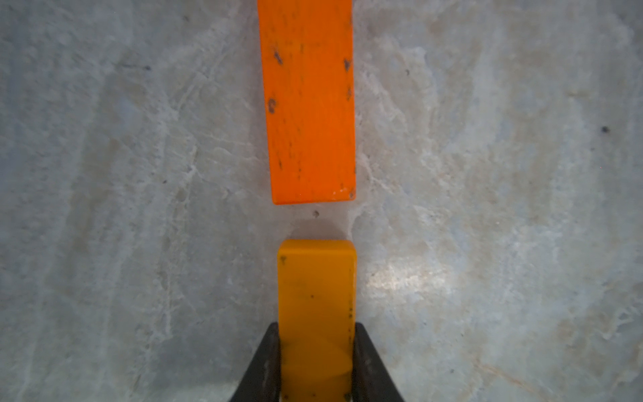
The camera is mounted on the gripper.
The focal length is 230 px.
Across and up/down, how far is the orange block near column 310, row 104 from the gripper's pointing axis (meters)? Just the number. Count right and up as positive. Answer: [-0.002, 0.082]
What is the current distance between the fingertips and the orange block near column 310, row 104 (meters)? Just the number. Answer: 0.084
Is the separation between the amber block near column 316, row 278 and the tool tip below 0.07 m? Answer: yes
